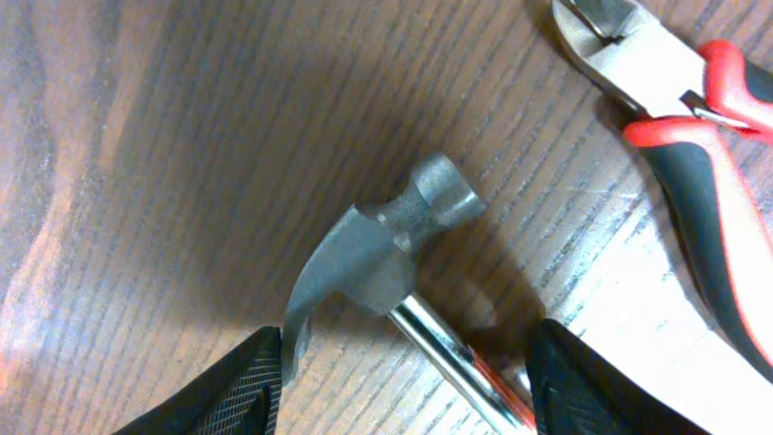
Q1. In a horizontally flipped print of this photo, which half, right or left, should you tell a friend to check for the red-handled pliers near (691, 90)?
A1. left

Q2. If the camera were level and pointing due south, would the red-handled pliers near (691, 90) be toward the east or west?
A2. west

